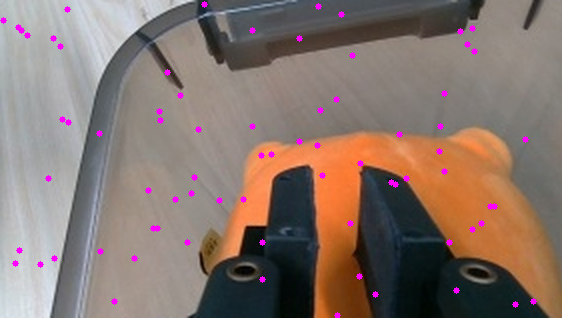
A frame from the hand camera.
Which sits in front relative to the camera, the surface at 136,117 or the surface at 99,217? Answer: The surface at 99,217.
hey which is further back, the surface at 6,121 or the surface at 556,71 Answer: The surface at 6,121.
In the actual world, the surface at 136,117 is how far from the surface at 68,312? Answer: About 2.7 in.
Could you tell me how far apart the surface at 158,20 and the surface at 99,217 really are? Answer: About 2.9 in.
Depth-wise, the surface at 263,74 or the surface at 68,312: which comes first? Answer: The surface at 68,312.
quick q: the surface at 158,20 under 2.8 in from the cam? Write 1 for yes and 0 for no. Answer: 0
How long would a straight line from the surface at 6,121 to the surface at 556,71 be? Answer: About 13.9 in.
